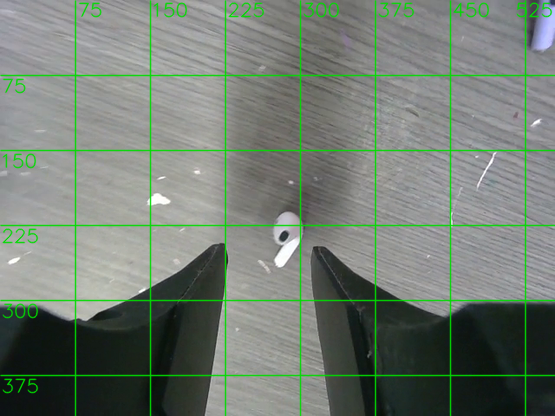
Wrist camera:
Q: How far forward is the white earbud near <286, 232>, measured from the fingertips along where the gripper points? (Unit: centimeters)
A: 2.0
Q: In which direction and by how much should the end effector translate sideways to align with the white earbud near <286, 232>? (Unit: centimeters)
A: right 0.9
